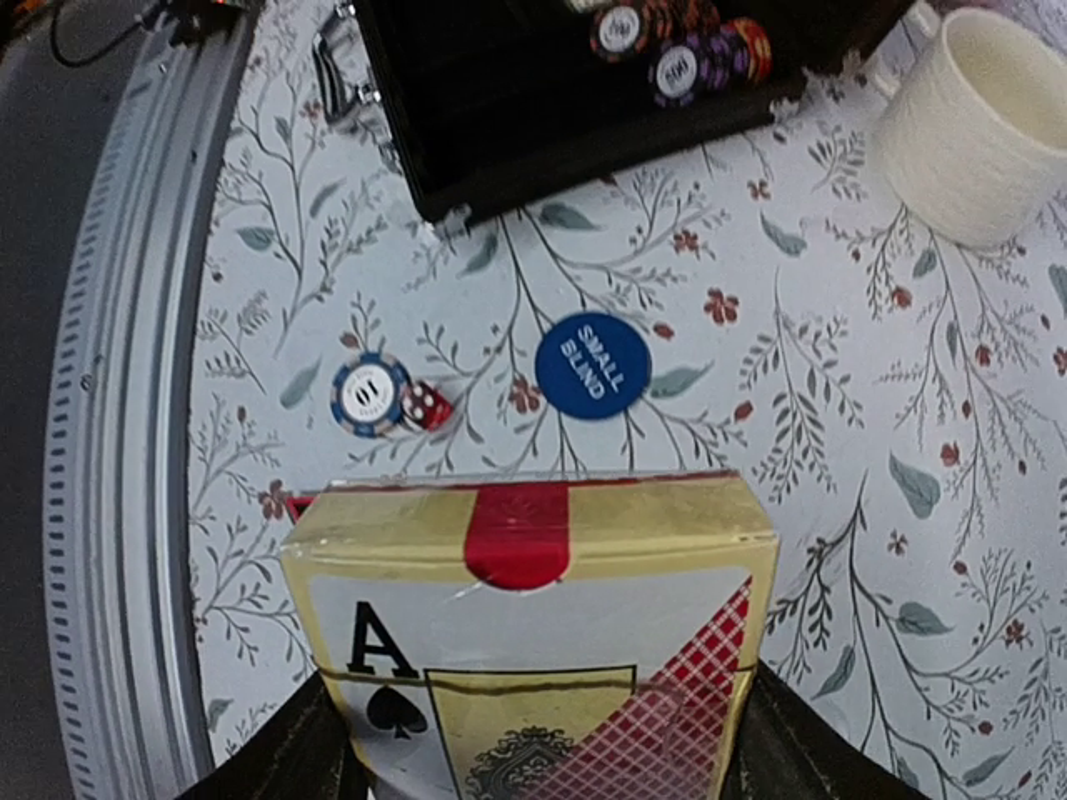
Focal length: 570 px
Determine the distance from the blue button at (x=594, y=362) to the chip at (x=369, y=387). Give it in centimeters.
roughly 10.3 cm
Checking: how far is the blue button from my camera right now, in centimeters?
roughly 24.2 cm
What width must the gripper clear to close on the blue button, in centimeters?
roughly 5.0 cm
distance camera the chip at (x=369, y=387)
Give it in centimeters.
roughly 25.4 cm
